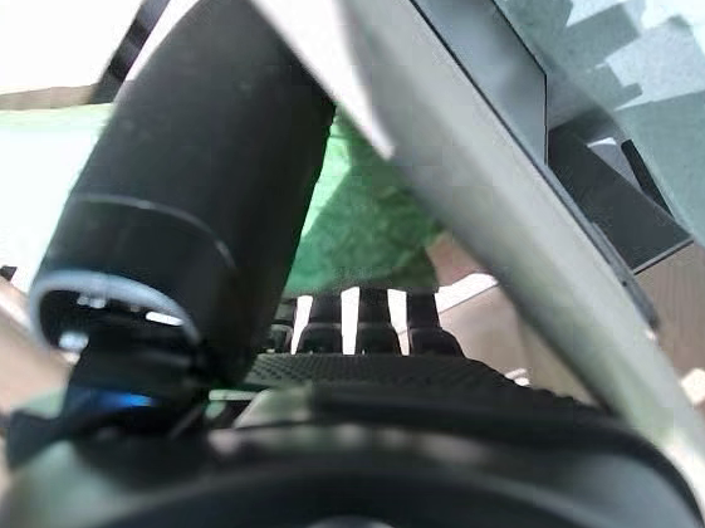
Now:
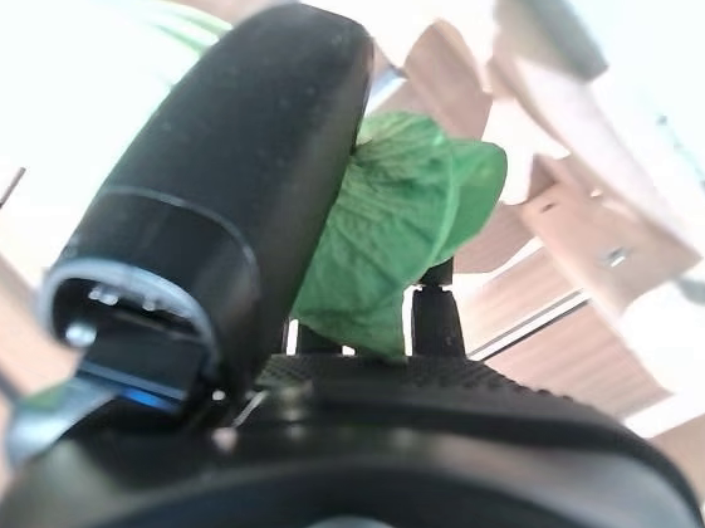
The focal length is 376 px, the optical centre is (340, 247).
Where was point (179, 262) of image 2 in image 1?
on the gripper
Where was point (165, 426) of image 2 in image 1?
on the gripper
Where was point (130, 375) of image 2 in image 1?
on the gripper
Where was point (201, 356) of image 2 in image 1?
on the gripper
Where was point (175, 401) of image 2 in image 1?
on the gripper
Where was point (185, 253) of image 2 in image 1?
on the gripper
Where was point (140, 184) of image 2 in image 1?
on the gripper
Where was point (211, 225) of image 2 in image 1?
on the gripper
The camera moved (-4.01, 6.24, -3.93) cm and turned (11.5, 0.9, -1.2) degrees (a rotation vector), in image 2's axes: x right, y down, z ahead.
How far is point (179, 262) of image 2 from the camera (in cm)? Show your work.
In image 1: it moves with the camera, so can't triangulate
Depth ≈ 5.1 cm
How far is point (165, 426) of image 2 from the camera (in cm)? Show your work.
In image 1: it moves with the camera, so can't triangulate
Depth ≈ 5.1 cm
